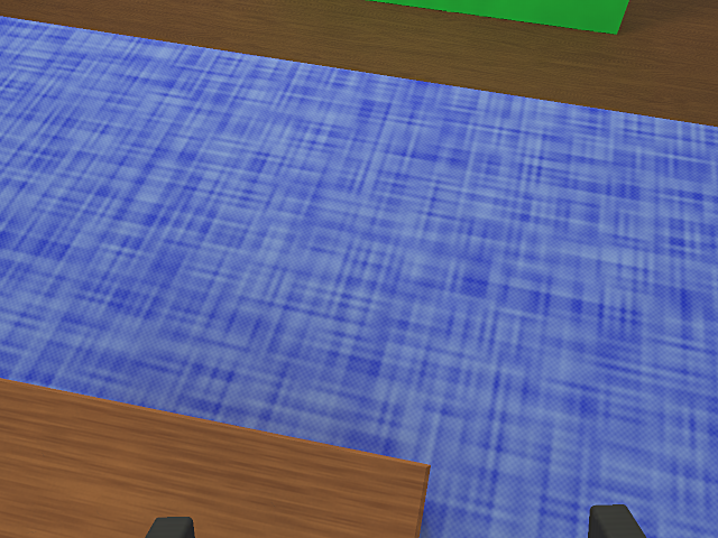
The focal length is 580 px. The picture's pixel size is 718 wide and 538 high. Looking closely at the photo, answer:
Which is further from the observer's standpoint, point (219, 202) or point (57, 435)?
point (219, 202)

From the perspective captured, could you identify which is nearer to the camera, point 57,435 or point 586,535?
point 57,435

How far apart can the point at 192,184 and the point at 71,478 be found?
15.7 centimetres

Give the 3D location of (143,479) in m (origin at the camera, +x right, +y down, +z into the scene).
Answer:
(-0.056, 0.055, 0.155)

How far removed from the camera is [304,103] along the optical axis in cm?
30.6

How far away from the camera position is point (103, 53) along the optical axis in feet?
1.104

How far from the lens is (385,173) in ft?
0.912

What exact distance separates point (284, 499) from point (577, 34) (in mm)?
1452

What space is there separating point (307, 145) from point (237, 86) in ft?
0.195

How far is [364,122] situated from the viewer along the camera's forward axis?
297 millimetres

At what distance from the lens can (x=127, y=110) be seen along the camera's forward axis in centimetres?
31.0

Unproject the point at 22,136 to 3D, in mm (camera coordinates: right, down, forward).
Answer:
(-169, -67, 304)

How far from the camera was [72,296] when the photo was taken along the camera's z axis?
252 millimetres

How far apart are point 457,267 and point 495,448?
3.05 inches

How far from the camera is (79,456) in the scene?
15.9 cm

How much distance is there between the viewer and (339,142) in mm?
290

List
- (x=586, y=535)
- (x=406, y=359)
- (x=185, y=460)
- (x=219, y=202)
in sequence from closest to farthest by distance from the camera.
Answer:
(x=185, y=460) → (x=586, y=535) → (x=406, y=359) → (x=219, y=202)

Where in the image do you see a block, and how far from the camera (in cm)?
[148,473], 15.6 cm
